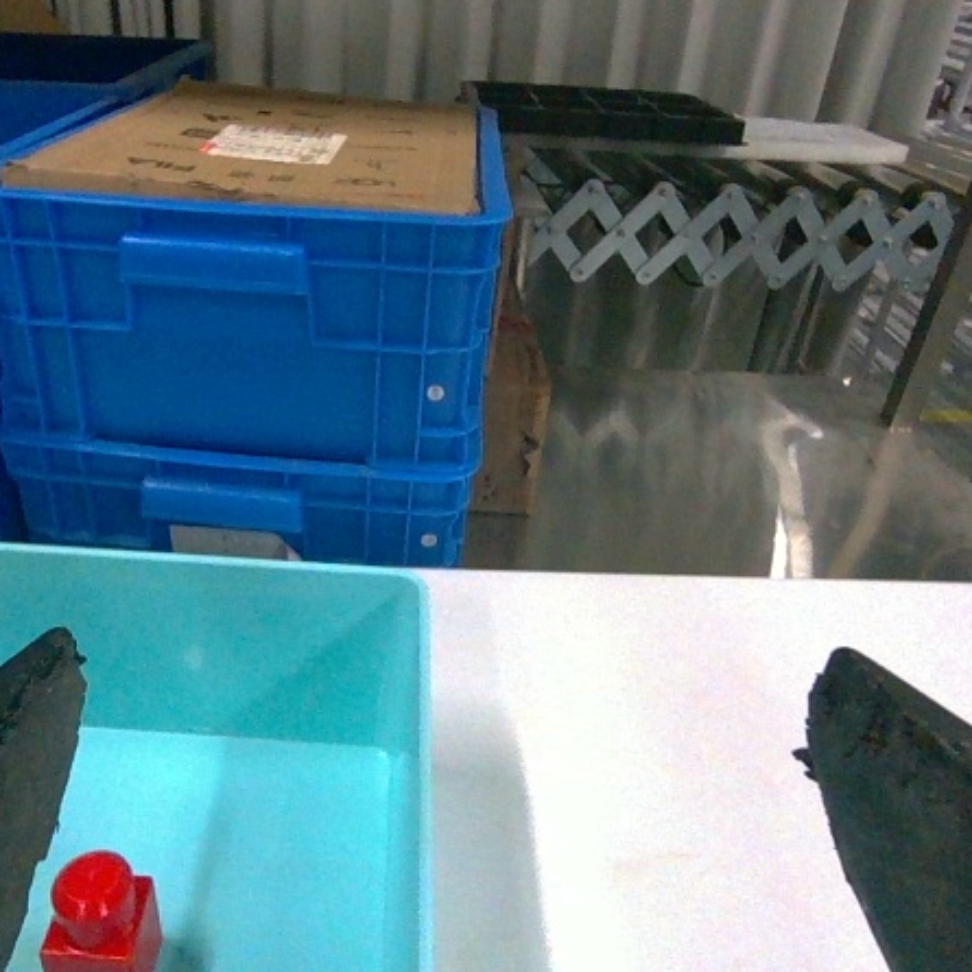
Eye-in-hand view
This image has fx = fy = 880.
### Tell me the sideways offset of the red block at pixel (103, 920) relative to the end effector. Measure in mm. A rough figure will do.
Left: 94 mm

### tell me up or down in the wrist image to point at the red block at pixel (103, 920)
Down

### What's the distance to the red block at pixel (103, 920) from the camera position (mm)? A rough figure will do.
282 mm

